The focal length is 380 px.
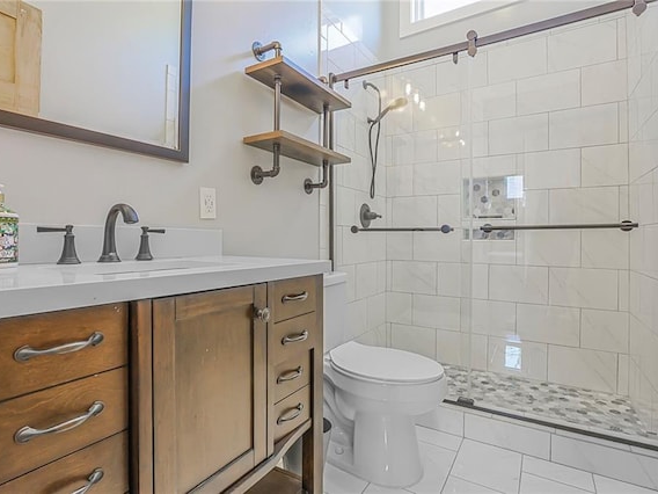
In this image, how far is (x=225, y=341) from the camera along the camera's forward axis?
801mm

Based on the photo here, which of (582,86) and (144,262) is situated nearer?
(144,262)

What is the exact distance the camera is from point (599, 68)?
2240 millimetres

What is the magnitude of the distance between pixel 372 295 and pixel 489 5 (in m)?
2.12

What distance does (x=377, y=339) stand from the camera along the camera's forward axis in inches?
103

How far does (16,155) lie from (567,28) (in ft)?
9.32

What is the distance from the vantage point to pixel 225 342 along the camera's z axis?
801mm

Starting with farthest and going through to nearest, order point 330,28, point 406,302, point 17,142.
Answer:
point 406,302, point 330,28, point 17,142

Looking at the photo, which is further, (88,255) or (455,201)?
(455,201)

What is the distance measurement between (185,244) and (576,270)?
2.24 meters

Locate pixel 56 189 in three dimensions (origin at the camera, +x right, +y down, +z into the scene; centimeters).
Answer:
(-70, -15, 96)

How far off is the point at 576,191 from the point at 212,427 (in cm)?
242

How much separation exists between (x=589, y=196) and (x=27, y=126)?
266 cm

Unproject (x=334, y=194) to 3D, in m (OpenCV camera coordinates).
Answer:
(0.03, -0.31, 2.21)

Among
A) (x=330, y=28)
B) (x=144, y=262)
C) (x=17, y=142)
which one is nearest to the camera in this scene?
(x=17, y=142)

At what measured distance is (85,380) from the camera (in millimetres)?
567

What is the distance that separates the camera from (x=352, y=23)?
246cm

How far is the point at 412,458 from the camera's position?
154 cm

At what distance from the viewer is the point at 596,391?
2.21 meters

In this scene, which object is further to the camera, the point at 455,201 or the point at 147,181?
the point at 455,201

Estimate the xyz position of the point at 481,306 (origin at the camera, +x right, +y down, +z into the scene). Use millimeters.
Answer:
(1027, 403, 2557)

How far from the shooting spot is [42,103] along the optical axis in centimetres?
94

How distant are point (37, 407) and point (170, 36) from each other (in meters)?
1.19
